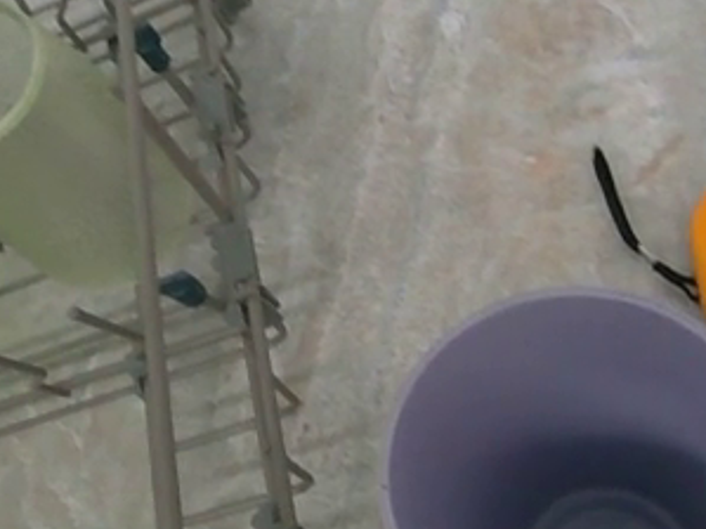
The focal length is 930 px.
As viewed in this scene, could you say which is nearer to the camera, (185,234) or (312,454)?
(312,454)

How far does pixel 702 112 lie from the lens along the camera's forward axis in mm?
385

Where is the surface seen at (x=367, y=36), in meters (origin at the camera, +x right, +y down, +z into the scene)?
(0.007, -0.114, 0.461)

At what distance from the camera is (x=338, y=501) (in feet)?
1.157

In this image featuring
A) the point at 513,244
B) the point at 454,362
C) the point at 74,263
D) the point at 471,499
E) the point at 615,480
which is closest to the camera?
the point at 454,362

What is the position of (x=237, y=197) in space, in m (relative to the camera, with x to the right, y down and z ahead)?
(-0.042, -0.024, 0.331)

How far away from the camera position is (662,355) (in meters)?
0.231

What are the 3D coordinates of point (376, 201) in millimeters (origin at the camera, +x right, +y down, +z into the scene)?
(10, -28, 412)

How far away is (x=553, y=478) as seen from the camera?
311 millimetres

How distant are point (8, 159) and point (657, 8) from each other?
287 mm

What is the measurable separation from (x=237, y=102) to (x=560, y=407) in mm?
200

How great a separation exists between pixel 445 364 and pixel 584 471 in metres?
0.107

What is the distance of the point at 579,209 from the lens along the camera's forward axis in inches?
14.97

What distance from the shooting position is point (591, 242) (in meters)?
0.372

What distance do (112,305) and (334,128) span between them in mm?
134

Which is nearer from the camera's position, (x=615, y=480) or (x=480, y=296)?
(x=615, y=480)

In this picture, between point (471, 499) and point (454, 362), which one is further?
point (471, 499)

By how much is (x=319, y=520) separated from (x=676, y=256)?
0.168m

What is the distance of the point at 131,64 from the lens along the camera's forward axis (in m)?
0.264

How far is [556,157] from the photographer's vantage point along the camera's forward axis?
396mm

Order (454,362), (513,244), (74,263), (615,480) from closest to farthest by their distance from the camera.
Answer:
1. (454,362)
2. (615,480)
3. (74,263)
4. (513,244)

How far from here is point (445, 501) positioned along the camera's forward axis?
0.250 metres

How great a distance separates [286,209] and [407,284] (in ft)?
0.238
